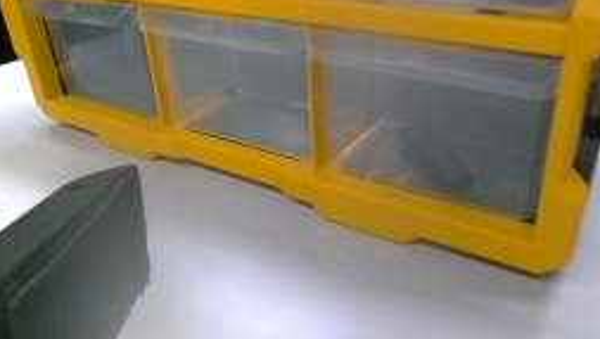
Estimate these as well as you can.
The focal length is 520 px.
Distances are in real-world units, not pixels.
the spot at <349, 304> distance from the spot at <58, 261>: 6.9 in
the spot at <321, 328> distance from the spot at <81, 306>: 6.2 in
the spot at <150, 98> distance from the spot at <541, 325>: 10.7 in
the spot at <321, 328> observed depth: 8.7 in
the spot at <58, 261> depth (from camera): 2.8 in
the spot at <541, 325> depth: 8.2 in
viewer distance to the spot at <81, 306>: 3.0 in
